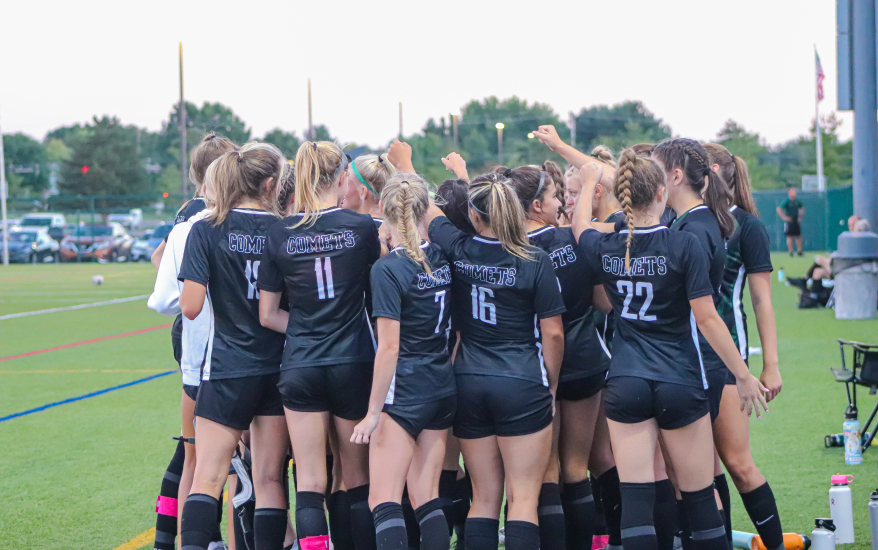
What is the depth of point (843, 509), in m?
9.61
